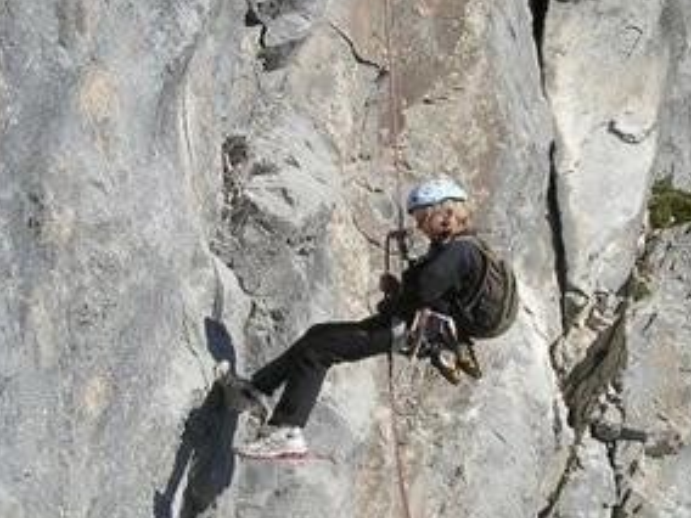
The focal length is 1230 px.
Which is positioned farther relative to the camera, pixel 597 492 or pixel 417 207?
pixel 597 492

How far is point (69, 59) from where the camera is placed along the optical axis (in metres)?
8.82

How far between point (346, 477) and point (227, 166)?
11.3 feet

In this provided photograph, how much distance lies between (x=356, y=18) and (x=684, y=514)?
8246 mm

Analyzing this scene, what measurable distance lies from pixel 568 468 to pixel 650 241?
405 centimetres

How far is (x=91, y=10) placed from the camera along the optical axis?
919 centimetres

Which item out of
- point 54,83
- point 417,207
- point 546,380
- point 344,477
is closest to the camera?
point 54,83

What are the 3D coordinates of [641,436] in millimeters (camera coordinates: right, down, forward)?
(4117, 2481, 16898)

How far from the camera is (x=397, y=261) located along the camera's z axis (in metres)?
14.5

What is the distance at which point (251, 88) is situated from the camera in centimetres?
1295

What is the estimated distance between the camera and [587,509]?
16.5 metres

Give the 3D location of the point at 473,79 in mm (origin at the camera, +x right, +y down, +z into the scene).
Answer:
(1640, -2315, 15721)

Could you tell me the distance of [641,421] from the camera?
55.5ft

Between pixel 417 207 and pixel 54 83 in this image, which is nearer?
pixel 54 83

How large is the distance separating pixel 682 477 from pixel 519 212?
4474mm

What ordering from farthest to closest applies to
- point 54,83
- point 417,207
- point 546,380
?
point 546,380, point 417,207, point 54,83

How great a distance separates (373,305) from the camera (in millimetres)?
14125

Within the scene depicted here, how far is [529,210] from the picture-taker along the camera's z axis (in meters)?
16.9

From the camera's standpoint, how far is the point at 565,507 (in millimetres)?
16297

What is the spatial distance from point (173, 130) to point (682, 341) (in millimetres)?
9673

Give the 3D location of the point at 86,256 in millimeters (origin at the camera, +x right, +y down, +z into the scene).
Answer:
(-1850, -19, 9060)

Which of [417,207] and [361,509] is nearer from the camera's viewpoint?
[417,207]

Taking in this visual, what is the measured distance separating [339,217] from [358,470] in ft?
9.26
